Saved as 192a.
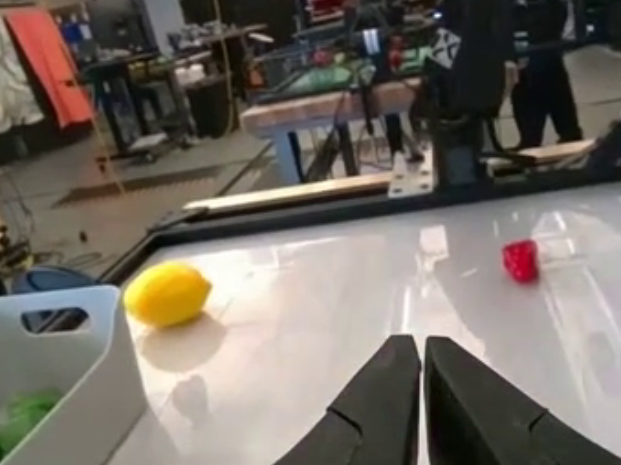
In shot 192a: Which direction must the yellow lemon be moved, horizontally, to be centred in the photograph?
right
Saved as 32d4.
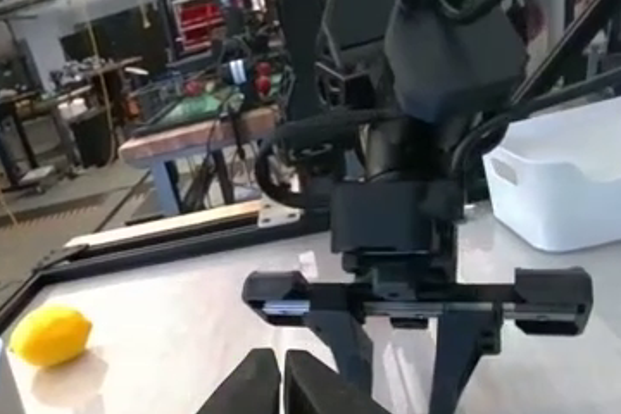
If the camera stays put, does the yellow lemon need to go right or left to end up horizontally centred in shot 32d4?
right
